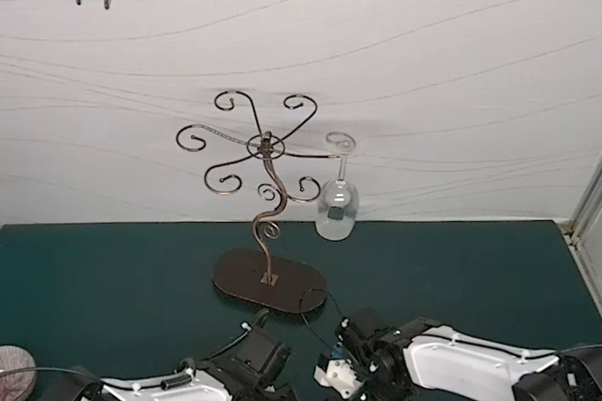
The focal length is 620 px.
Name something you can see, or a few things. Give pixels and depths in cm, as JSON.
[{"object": "bronze scroll glass stand", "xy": [255, 277], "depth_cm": 112.9}]
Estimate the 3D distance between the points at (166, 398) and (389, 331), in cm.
35.0
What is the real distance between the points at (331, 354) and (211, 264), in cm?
34.3
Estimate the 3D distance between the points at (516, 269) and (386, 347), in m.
0.573
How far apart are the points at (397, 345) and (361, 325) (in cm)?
10.6
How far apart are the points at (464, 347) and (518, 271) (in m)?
0.599
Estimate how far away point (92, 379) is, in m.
0.546
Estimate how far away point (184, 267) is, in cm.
114.8
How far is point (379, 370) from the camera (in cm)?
73.9
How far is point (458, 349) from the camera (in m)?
0.663
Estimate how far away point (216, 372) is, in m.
0.725
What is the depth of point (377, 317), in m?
0.830
